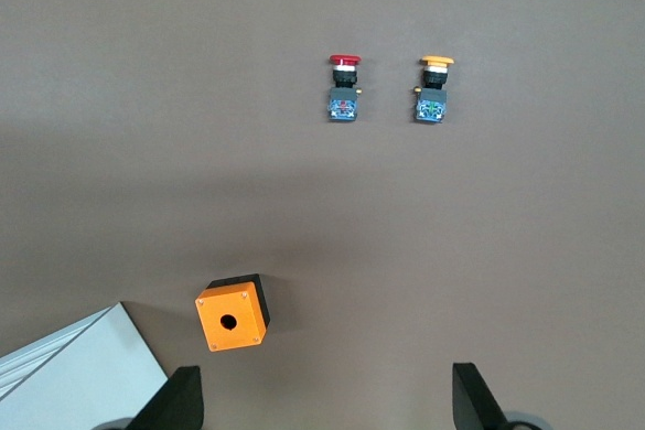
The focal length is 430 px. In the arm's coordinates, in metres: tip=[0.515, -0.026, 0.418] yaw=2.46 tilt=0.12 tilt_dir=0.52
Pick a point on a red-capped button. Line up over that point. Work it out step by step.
Red-capped button: at (342, 60)
Spot straight below the gripper: (357, 190)
Offset right in the picture ≈ -0.016 m
Offset up in the picture ≈ 0.163 m
Picture right, in the arm's axes = (cos(yaw), sin(yaw)) = (cos(2.46), sin(2.46)) = (-0.777, 0.630)
Picture up, in the arm's axes = (-sin(yaw), cos(yaw)) = (-0.630, -0.777)
Move = offset right · picture right + offset up · picture up = -0.016 · (-0.777, 0.630) + 0.163 · (-0.630, -0.777) = (-0.090, -0.137) m
Goal = tip + move = (0.515, -0.026) + (-0.090, -0.137) = (0.425, -0.163) m
Length of the move = √((-0.090)² + (-0.137)²) = 0.164 m
Lined up before moving (within 0.02 m)? 0.164 ≥ 0.02, so no
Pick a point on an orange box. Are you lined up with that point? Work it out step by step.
Orange box: at (232, 305)
Spot straight below the gripper: (357, 190)
Offset right in the picture ≈ -0.162 m
Offset up in the picture ≈ -0.140 m
Picture right, in the arm's axes = (cos(yaw), sin(yaw)) = (cos(2.46), sin(2.46)) = (-0.777, 0.630)
Picture up, in the arm's axes = (-sin(yaw), cos(yaw)) = (-0.630, -0.777)
Move = offset right · picture right + offset up · picture up = -0.162 · (-0.777, 0.630) + (-0.140) · (-0.630, -0.777) = (0.214, 0.007) m
Goal = tip + move = (0.515, -0.026) + (0.214, 0.007) = (0.729, -0.019) m
Length of the move = √(0.214² + 0.007²) = 0.214 m
Lined up (within 0.02 m)? 0.214 ≥ 0.02, so no
